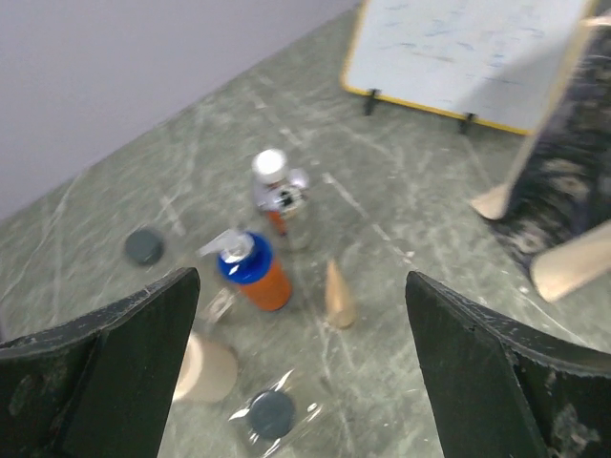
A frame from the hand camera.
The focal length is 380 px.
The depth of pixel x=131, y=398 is 0.096 meters.
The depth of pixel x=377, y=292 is 0.479 meters.
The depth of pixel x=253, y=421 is 0.274 meters.
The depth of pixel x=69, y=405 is 0.072 meters.
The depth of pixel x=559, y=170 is 0.378 meters.
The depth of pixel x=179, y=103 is 0.654 meters.
